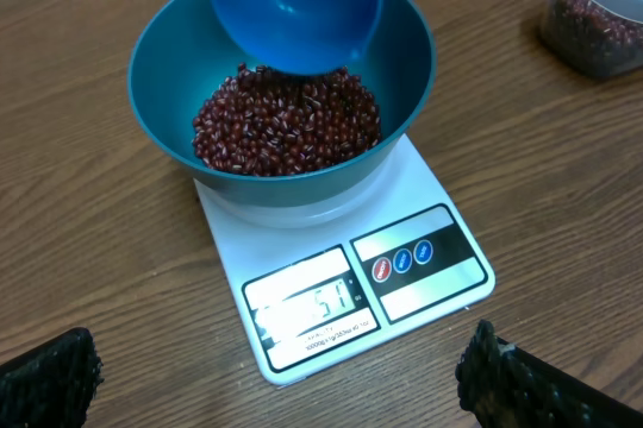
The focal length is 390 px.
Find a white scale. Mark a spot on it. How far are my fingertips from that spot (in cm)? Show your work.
Where the fingertips would meet: at (283, 351), depth ≈ 9.5 cm
White scale: at (353, 266), depth ≈ 23.7 cm
Forward = object depth - fingertip depth = 23.7 - 9.5 = 14.2 cm
Right of the fingertips ≈ 4.1 cm
Down from the fingertips ≈ -0.2 cm
Total distance = sqrt(forward^2 + right^2 + down^2) = sqrt(14.2^2 + 4.1^2 + (-0.2)^2) = 14.8 cm
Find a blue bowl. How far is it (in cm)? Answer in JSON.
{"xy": [186, 54], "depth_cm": 25.6}
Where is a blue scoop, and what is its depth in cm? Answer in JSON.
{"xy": [307, 36], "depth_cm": 23.4}
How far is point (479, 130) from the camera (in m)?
0.298
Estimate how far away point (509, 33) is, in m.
0.343
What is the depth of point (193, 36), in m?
0.255
